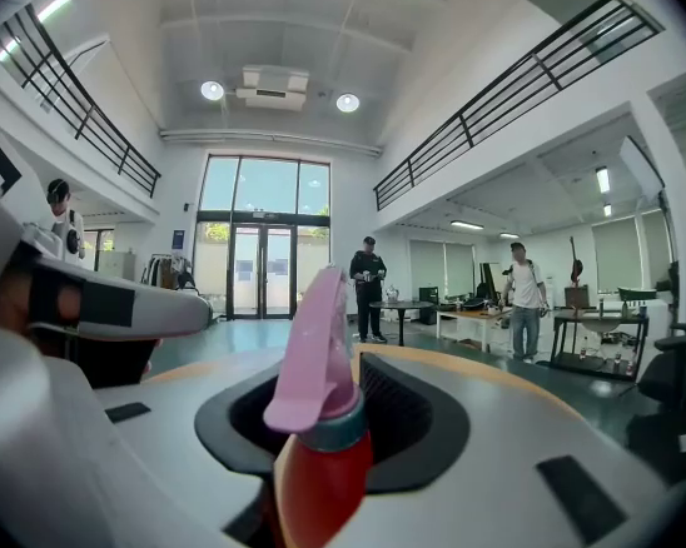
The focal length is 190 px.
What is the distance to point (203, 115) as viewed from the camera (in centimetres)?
317.7

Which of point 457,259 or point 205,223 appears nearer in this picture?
point 205,223

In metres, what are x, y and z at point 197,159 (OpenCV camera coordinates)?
(-3.525, -2.696, 3.384)

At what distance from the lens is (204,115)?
318.7 cm

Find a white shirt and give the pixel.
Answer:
[522, 290]

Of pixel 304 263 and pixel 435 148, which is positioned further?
pixel 304 263

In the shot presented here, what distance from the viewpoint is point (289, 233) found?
4208 millimetres

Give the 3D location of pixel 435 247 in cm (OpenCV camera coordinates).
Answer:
(271.6, -76.6, 522.2)

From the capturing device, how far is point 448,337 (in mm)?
3106

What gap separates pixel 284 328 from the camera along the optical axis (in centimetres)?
344.8

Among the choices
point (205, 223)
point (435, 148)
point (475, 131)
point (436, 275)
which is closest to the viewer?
point (475, 131)

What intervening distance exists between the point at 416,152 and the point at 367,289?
8.768 ft

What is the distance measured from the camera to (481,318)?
2158 mm

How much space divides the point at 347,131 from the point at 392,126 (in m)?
1.29

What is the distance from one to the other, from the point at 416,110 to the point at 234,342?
5.24 meters

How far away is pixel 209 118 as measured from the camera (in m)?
3.24

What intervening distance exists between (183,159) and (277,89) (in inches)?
114.19

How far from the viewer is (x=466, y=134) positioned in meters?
1.99
